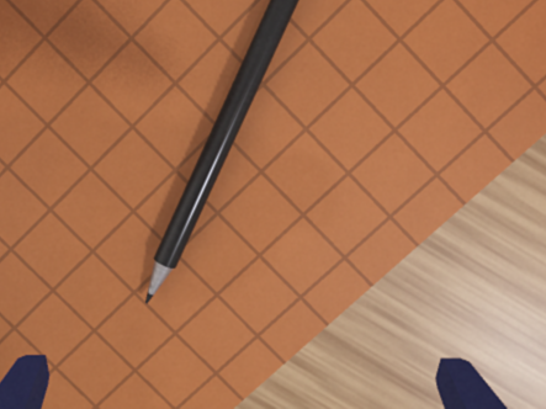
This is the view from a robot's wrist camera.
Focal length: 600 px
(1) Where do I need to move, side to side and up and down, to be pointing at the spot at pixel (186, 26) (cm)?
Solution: left by 1.7 centimetres and up by 3.3 centimetres
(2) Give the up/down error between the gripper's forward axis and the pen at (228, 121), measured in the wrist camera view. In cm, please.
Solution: up by 0.5 centimetres
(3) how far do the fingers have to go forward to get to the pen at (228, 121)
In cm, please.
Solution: 11.0 centimetres
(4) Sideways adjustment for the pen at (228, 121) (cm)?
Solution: left by 0.2 centimetres
